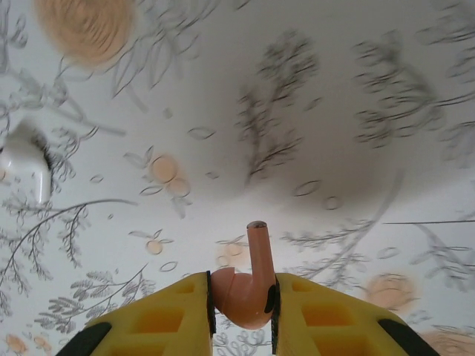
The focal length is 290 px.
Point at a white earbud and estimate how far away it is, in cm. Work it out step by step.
Location: (20, 157)
Edges: (5, 144), (50, 186)
Span in pixels = √((50 − 5)² + (186 − 144)²) = 62 px
Real span ≈ 2.6 cm
Depth = focal length × real span ÷ span in pixels = 290 × 2.6 ÷ 62 = 12.2 cm
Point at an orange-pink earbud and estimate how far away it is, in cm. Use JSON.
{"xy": [243, 296], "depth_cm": 8.8}
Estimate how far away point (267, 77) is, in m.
0.098
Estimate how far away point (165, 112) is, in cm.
11.2
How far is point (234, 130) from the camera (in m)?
0.108
